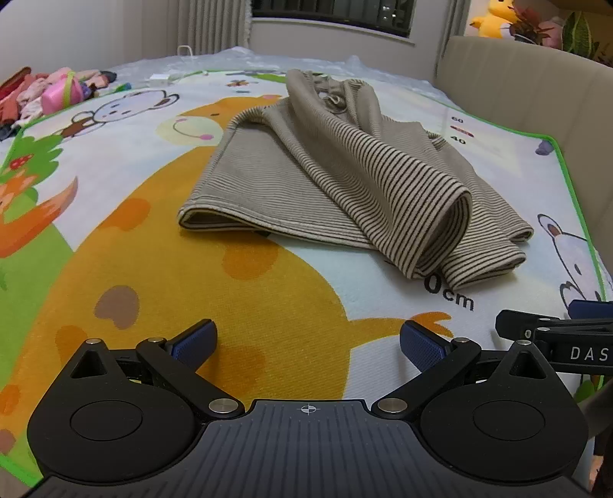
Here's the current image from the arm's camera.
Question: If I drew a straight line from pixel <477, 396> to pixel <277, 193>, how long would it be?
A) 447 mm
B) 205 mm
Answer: B) 205 mm

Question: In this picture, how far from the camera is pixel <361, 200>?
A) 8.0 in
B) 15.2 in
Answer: A) 8.0 in

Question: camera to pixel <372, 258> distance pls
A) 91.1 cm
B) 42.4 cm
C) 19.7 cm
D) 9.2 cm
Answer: C) 19.7 cm

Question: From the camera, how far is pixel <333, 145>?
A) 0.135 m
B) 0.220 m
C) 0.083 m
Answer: B) 0.220 m

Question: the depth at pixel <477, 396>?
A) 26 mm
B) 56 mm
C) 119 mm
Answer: B) 56 mm

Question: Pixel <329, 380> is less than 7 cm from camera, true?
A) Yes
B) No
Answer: B) No

